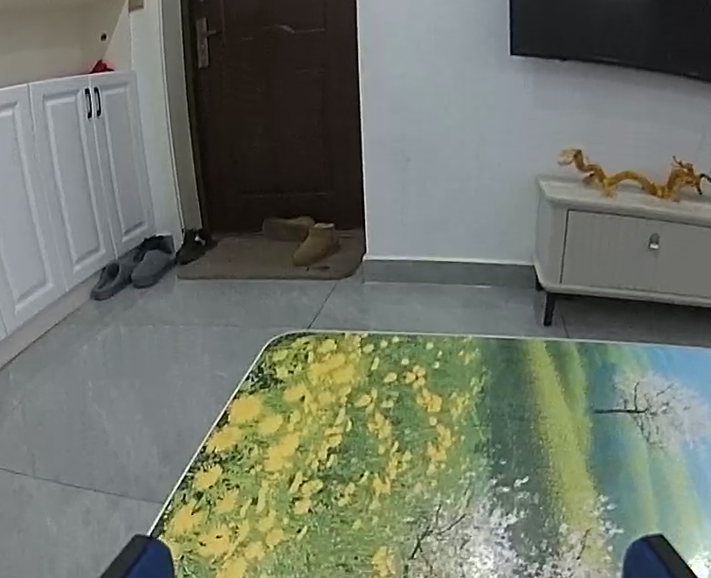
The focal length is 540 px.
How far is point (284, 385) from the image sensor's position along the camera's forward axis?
504mm

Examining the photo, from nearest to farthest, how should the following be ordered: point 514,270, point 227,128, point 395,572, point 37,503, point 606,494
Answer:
point 395,572 → point 606,494 → point 37,503 → point 514,270 → point 227,128

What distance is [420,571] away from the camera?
0.957 feet

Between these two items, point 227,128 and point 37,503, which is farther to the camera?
point 227,128

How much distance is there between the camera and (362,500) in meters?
0.353

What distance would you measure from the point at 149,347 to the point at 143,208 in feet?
3.496

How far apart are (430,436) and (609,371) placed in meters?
0.206

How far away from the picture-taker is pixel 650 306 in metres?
1.717

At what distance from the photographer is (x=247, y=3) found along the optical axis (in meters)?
2.271

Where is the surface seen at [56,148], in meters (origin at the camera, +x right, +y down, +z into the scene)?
(-1.152, -0.584, 1.803)

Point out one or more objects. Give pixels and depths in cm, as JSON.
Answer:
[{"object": "dark door", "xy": [277, 47], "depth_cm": 232.5}, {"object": "table", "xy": [493, 455], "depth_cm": 38.8}]

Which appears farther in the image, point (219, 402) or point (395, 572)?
point (219, 402)

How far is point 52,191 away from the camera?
1807mm

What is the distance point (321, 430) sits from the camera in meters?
0.434

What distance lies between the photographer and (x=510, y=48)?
1.509 meters

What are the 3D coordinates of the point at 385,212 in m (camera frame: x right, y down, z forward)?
(0.104, -0.274, 1.904)

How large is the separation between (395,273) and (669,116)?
1.139 metres

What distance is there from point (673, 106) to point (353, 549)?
1.767m
